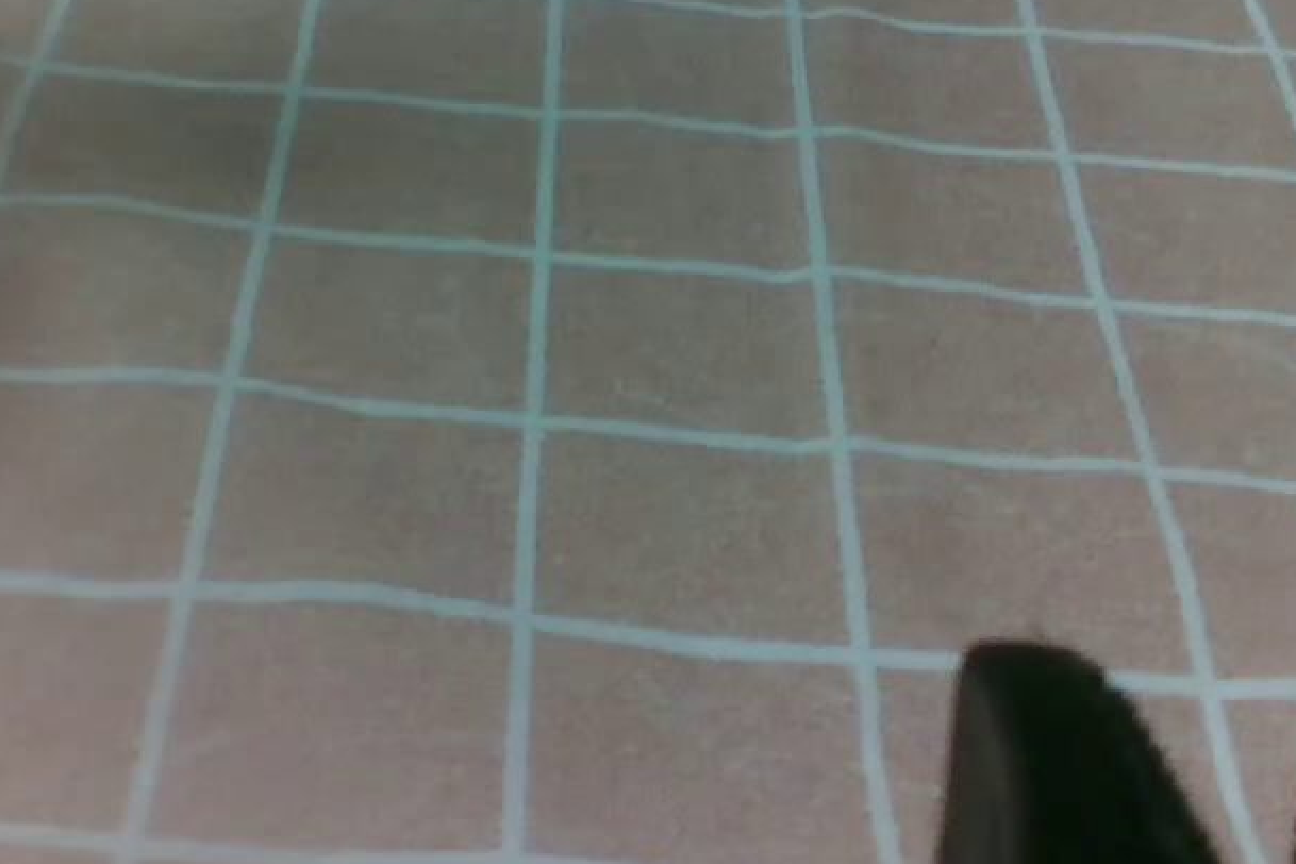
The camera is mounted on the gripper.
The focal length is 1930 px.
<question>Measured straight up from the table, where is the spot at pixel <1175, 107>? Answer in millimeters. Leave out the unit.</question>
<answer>0</answer>
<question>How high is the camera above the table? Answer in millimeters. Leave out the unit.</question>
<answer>214</answer>
